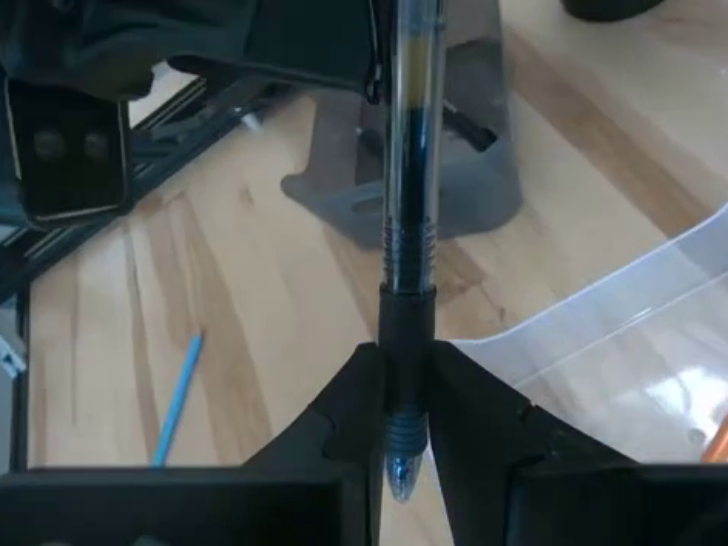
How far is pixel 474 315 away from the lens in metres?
0.307

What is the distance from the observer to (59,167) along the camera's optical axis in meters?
0.134

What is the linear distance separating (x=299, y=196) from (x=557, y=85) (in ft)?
0.666

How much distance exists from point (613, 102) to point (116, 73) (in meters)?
0.316

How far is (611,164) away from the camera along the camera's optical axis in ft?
1.022

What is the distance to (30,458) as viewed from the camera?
418mm

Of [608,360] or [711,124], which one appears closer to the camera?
[608,360]

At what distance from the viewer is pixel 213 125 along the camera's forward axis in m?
0.489

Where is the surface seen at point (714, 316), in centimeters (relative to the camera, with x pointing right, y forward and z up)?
(17.5, 25.2, -2.2)

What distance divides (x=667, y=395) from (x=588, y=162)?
5.86 inches

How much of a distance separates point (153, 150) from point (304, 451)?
19.08 inches

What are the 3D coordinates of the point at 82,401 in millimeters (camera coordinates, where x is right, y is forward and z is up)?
(-240, 421, -110)

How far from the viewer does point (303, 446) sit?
6.3 cm

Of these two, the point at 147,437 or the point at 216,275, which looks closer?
the point at 147,437

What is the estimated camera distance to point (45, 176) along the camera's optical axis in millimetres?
132

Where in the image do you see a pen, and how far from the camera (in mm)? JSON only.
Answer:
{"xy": [404, 225], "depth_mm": 94}

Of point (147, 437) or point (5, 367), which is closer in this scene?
point (147, 437)

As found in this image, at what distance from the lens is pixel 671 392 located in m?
0.246
